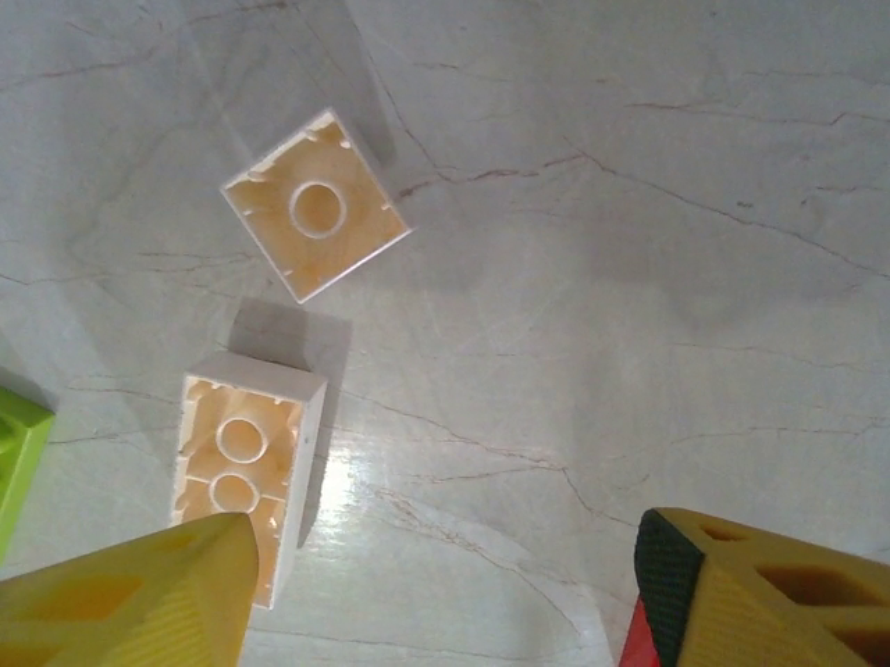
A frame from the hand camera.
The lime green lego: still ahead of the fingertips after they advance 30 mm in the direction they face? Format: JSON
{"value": true}
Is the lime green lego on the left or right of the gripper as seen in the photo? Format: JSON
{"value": "left"}
